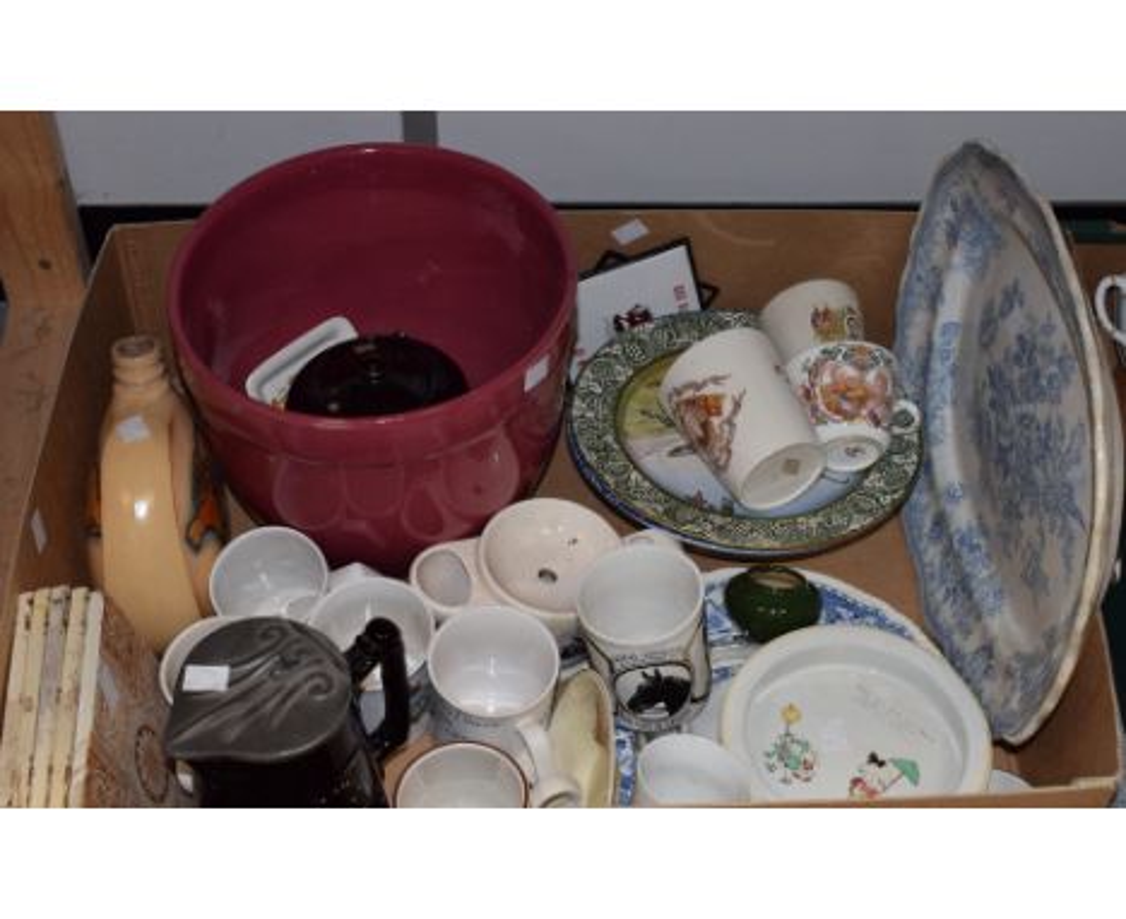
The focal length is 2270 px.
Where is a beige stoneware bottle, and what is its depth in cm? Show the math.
Pixel: (152, 501)
Edges: (138, 335), (162, 650)
Size in the image = √((162 - 138)² + (650 - 335)²) = 316 px
Physical size ≈ 19.7 cm
Distance from the camera = focal length · physical size / size in the image = 2270 · 19.7 / 316 = 141.5 cm
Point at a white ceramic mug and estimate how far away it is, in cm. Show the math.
Pixel: (523, 561)
Edges: (415, 585), (672, 537)
Size in the image = √((672 - 415)² + (585 - 537)²) = 261 px
Physical size ≈ 16.8 cm
Distance from the camera = focal length · physical size / size in the image = 2270 · 16.8 / 261 = 146.1 cm
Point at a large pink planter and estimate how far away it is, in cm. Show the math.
Pixel: (381, 280)
Edges: (347, 150), (405, 568)
Size in the image = √((405 - 347)² + (568 - 150)²) = 422 px
Physical size ≈ 27.5 cm
Distance from the camera = focal length · physical size / size in the image = 2270 · 27.5 / 422 = 147.9 cm
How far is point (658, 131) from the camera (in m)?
1.676
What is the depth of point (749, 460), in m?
1.452
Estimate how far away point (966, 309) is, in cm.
151.1
